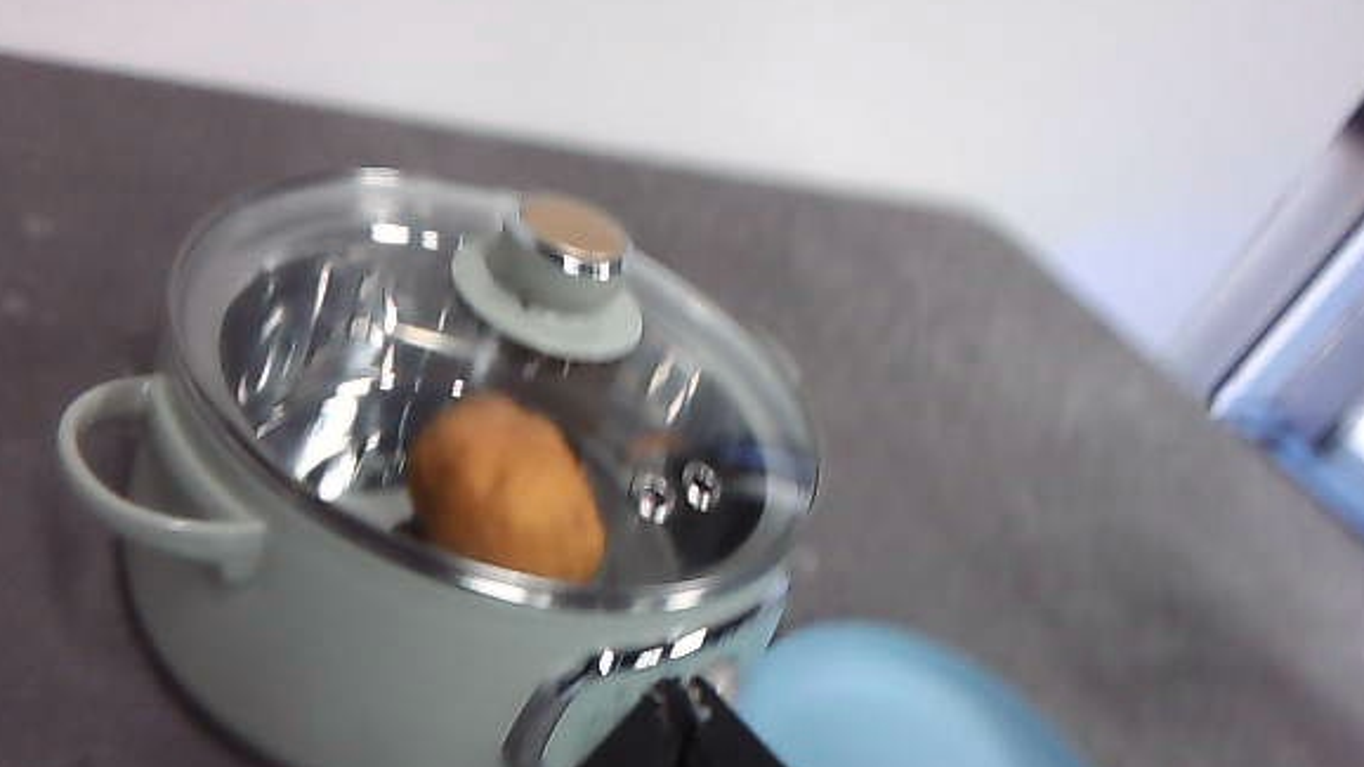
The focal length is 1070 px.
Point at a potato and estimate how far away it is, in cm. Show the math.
Location: (508, 489)
Edge pixels: (411, 455), (600, 509)
Span in the image = √((600 - 411)² + (509 - 455)²) = 197 px
Actual span ≈ 7.6 cm
Distance = focal length · actual span / span in the image = 1070 · 7.6 / 197 = 41.3 cm
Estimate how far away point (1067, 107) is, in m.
1.160
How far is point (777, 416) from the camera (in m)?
0.452
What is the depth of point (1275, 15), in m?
1.198
